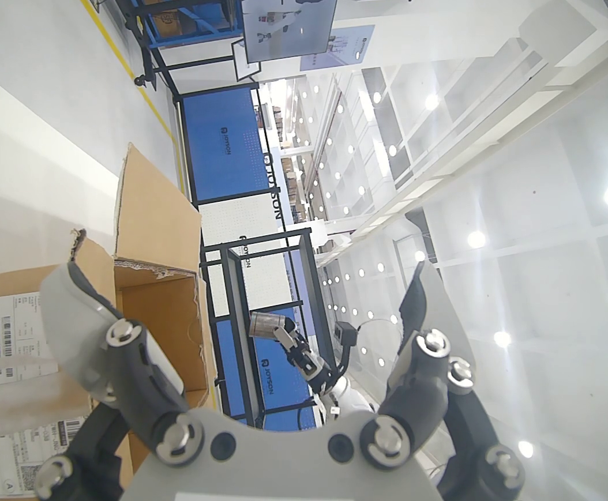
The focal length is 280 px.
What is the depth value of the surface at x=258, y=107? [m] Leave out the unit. 3.68
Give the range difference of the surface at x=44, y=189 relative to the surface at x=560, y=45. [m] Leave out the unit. -3.12
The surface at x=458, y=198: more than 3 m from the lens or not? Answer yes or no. yes
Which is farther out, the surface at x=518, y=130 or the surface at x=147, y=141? surface at x=518, y=130
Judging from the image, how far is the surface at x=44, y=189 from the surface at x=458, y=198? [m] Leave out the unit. 5.22
